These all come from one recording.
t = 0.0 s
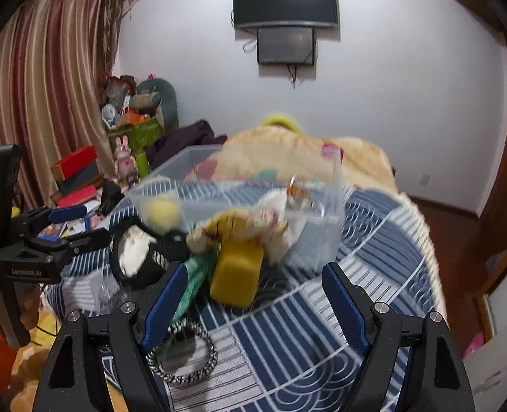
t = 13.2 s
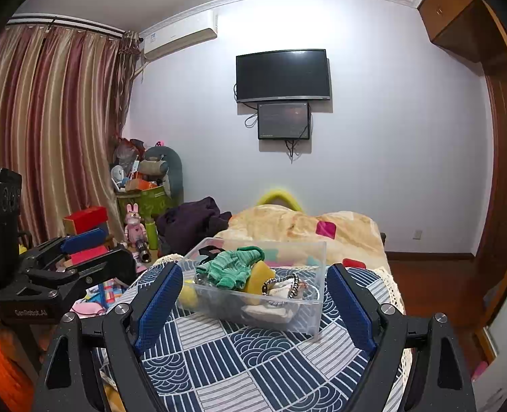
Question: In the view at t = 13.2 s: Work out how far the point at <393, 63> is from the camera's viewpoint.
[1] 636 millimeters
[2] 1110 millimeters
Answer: 2

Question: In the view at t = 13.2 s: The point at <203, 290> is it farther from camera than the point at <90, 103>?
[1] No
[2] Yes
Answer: 1

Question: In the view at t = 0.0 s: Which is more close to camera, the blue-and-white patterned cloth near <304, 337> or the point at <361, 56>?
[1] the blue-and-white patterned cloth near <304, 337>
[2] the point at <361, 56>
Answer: 1

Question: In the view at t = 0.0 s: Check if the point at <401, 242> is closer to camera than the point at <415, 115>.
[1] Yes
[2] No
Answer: 1

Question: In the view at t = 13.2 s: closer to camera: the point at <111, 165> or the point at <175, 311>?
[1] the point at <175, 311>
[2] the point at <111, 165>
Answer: 1

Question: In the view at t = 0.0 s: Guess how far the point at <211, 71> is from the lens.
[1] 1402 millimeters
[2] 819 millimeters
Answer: 1

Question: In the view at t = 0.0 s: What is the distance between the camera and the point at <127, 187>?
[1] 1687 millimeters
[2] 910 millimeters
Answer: 2

